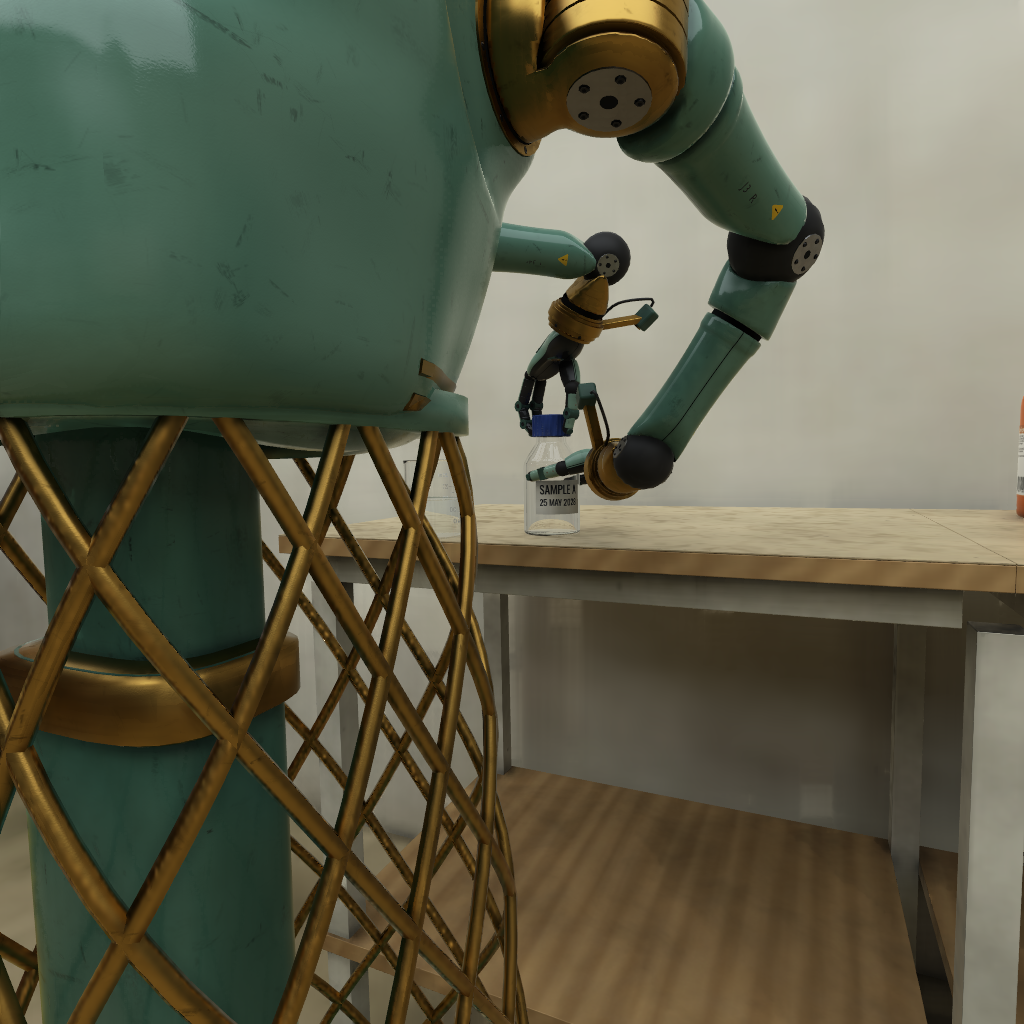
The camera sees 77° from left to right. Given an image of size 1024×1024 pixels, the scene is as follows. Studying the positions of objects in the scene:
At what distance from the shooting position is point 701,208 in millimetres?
462

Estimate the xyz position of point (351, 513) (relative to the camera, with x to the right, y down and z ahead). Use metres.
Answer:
(-0.403, 0.004, 1.615)

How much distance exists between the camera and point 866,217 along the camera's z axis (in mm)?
1108

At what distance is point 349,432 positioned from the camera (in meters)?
0.295

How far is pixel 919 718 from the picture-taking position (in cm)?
103.5

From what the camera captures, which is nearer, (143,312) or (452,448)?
(143,312)

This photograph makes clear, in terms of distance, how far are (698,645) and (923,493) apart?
48.3 cm

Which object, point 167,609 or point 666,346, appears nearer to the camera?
point 167,609

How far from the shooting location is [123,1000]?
0.907 feet

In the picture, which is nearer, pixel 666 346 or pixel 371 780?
pixel 666 346

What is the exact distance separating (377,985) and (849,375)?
138.4 cm

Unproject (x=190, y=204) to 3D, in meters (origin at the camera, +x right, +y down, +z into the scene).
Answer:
(-0.095, -0.091, 0.191)

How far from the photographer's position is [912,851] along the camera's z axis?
3.459 ft

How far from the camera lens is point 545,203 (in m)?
1.343

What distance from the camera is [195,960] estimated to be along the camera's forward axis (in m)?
0.274

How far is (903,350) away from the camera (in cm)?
110.2

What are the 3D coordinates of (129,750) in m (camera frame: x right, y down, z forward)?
(-0.158, 0.098, 0.265)

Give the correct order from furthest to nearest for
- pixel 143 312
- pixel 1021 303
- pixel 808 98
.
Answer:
pixel 808 98 > pixel 1021 303 > pixel 143 312

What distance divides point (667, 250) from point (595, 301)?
25.48 inches

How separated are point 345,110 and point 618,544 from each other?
0.523 meters

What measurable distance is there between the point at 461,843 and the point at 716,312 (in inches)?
19.05

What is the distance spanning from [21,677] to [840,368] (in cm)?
122.0

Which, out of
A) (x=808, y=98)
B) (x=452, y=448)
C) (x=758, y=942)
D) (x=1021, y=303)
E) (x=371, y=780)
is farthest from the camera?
(x=371, y=780)
